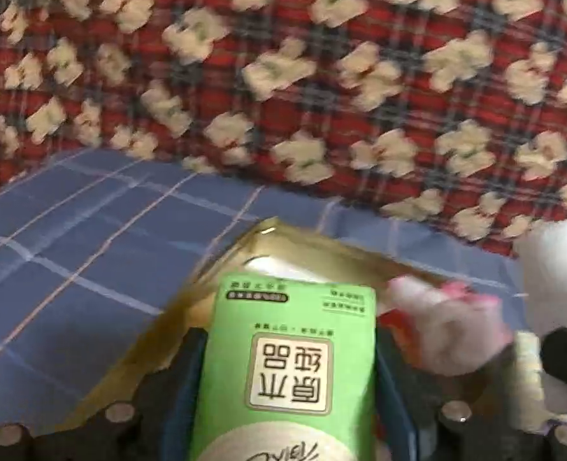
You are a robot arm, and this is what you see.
Question: Which one is deeper in the image, point (515, 365) or point (18, 123)?
Answer: It would be point (18, 123).

Question: Which one is deeper in the image, point (121, 21) or point (6, 100)?
Answer: It would be point (6, 100).

Question: Which one is deeper in the image, point (314, 174) or point (102, 424)?
Answer: It would be point (314, 174).

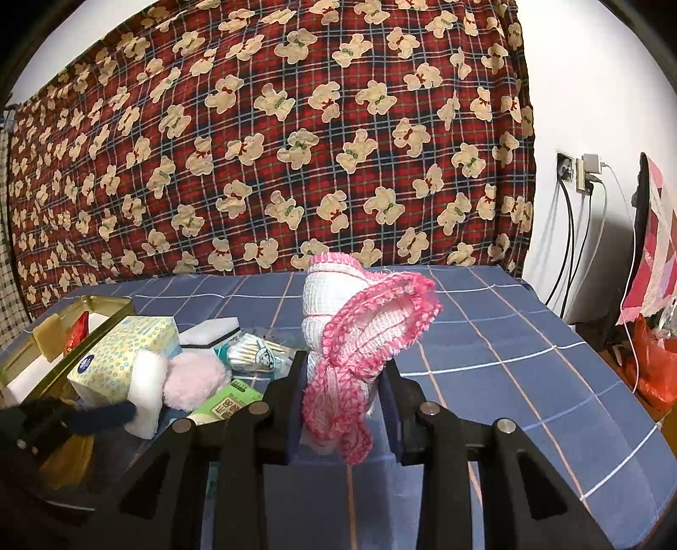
Question: Which one is deeper in the image, point (306, 103) or point (507, 268)?
Answer: It would be point (507, 268).

Question: Which one is deeper in the image, point (519, 172) or point (154, 406)?
Answer: It would be point (519, 172).

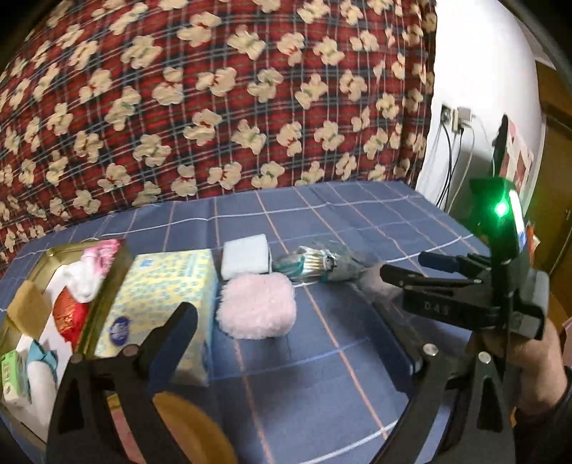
Question: Which one is deeper in the image, point (389, 81) or point (138, 235)?
Answer: It would be point (389, 81).

Question: Which one is deeper in the image, point (299, 196) or point (252, 428)?
Answer: It would be point (299, 196).

